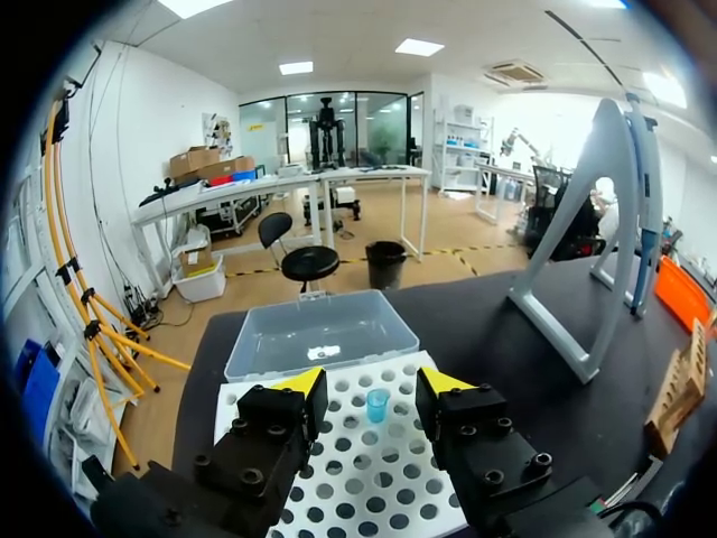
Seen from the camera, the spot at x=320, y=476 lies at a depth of 2.9in.
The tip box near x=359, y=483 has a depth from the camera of 3.0in.
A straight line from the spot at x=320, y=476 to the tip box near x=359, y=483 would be 0.7in long.
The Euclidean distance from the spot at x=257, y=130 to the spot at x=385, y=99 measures 120.4in.
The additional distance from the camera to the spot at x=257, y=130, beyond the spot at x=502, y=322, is 155.2in.
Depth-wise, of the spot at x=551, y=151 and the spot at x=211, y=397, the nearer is the spot at x=211, y=397.
